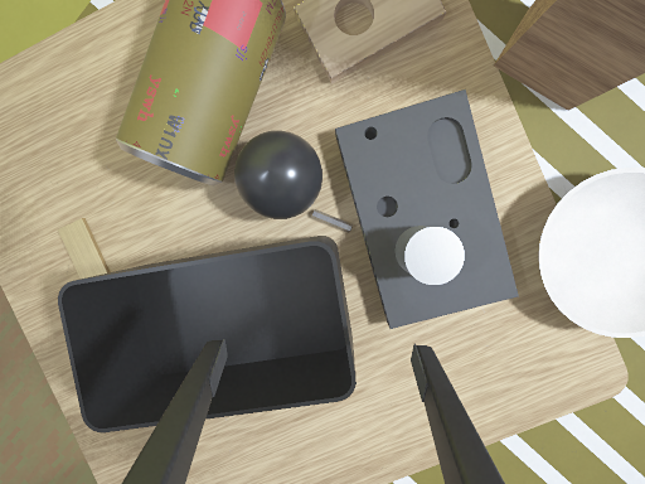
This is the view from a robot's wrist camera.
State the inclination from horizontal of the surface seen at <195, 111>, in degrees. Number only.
32
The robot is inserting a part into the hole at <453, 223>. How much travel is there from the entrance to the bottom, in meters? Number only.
0.009
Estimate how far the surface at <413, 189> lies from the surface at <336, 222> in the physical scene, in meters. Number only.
0.057
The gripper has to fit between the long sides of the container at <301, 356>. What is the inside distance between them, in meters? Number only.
0.084
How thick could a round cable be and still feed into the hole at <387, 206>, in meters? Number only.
0.014
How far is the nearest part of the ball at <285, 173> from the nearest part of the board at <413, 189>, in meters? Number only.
0.017
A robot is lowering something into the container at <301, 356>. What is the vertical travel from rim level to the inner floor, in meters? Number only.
0.068
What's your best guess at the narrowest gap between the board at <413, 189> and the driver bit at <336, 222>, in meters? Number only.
0.005
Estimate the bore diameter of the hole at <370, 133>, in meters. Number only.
0.009
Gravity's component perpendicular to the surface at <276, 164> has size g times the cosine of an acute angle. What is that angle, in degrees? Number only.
10
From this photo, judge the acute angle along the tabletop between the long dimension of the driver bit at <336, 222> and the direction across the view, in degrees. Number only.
22
